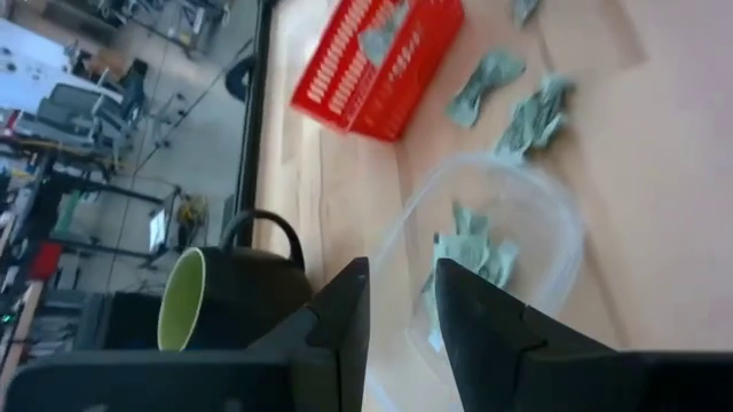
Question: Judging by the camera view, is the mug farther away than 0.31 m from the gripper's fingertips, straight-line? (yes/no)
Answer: no

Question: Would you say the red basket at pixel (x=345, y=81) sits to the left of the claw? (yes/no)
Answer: yes

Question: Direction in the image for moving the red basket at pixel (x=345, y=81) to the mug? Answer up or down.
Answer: down

